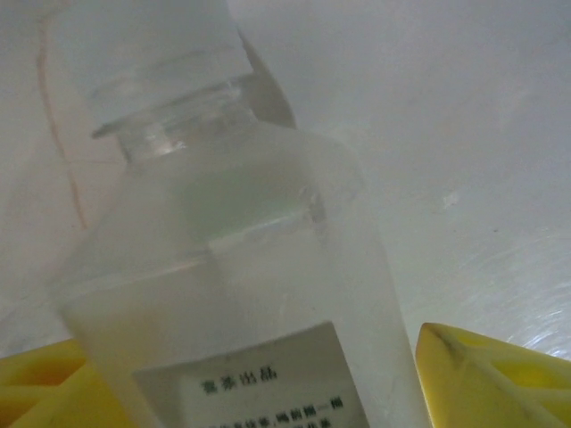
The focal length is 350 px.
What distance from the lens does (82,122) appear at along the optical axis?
9.8 centimetres

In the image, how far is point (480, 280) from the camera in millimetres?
109

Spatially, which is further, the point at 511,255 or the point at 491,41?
the point at 511,255

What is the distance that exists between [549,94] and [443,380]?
7.5cm

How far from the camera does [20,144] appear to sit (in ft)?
0.334

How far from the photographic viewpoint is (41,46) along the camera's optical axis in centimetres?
9.1

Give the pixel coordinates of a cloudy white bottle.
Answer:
[232, 294]

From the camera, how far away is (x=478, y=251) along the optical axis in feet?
0.345

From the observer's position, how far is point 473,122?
0.091 m

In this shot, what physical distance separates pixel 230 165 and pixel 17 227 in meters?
0.075

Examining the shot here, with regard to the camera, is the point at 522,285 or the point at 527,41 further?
the point at 522,285

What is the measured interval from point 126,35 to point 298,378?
0.090m

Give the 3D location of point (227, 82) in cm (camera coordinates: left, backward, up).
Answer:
(1.5, -9.1, 3.4)

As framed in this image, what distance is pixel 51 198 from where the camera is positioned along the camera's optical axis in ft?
0.354

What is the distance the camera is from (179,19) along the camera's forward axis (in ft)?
0.284

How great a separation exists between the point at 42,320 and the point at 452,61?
157 millimetres

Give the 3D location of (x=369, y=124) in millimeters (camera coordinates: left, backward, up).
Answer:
(-23, -93, 24)
